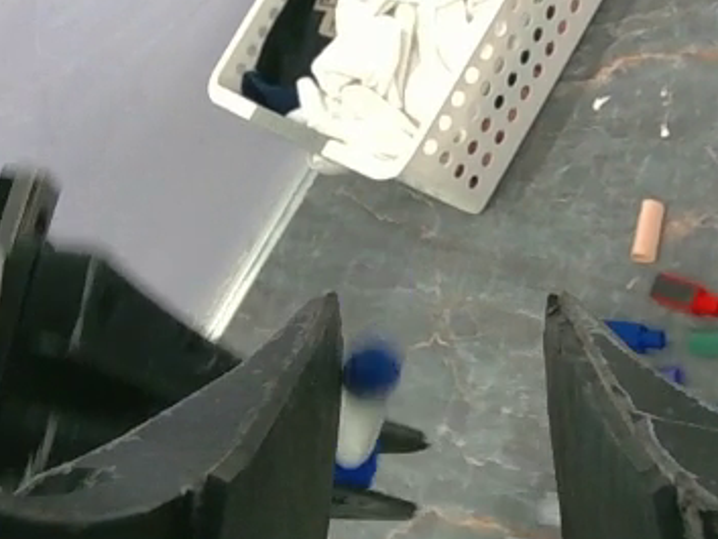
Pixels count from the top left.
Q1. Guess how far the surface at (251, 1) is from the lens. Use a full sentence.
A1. Seen from the camera, the surface at (251, 1) lies at a depth of 63.0 cm.

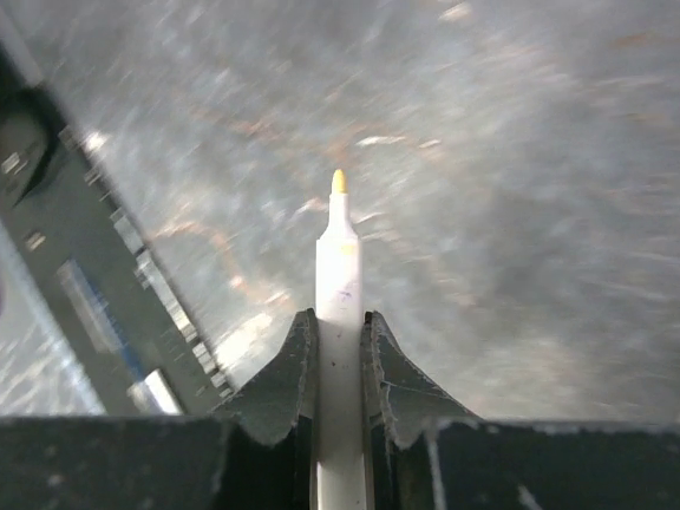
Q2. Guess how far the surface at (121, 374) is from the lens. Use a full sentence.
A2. Seen from the camera, the surface at (121, 374) lies at a depth of 33.5 cm.

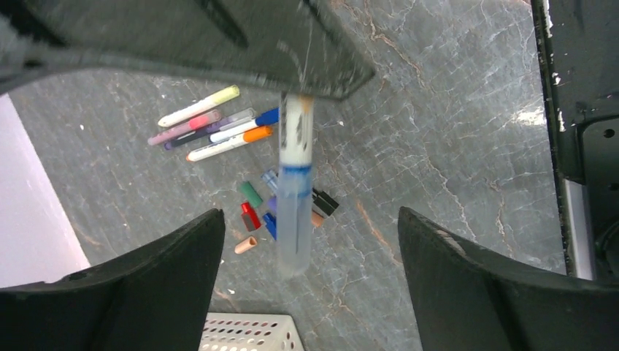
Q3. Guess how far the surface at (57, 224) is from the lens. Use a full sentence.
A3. Seen from the camera, the surface at (57, 224) lies at a depth of 55.6 cm.

